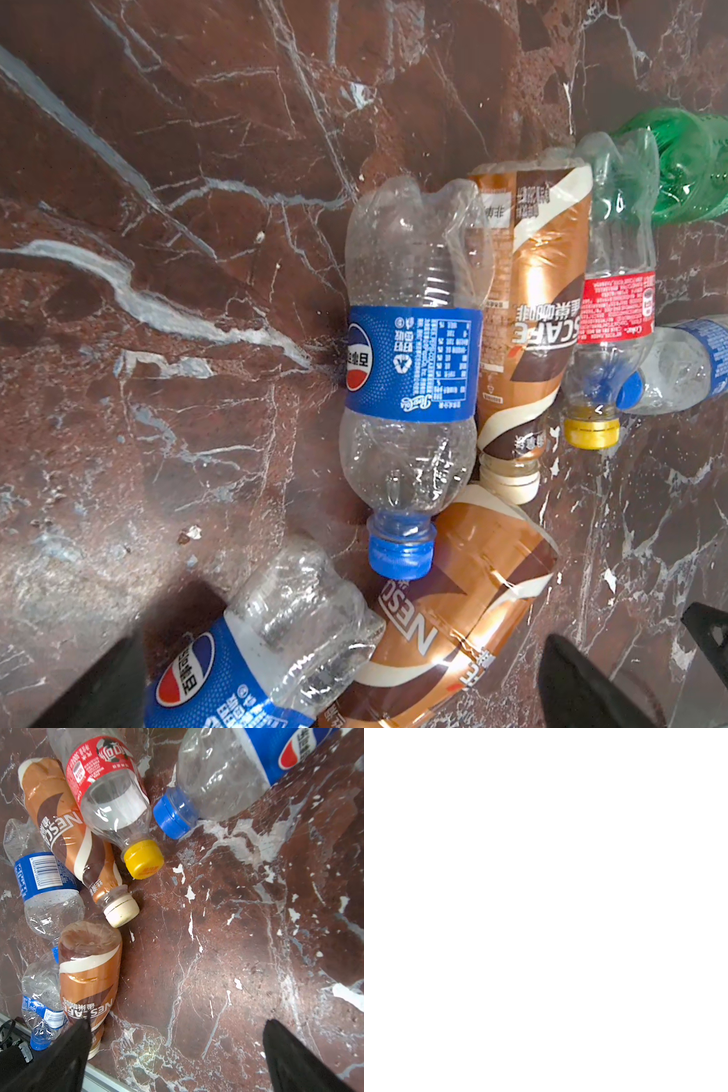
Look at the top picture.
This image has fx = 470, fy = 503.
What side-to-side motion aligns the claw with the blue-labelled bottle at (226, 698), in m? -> It's 0.039 m to the left.
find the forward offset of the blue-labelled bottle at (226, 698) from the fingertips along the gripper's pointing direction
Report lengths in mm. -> I'd say 43 mm.
